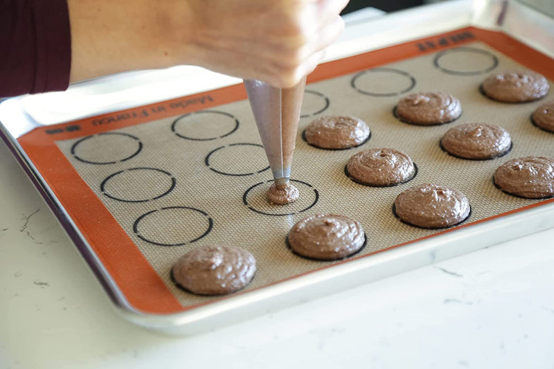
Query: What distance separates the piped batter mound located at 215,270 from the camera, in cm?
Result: approx. 59.3 cm
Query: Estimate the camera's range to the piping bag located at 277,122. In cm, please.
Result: approx. 62.1 cm
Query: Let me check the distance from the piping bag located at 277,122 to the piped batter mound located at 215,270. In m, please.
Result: approx. 0.095 m
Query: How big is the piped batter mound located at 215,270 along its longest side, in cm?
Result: approx. 4.7 cm
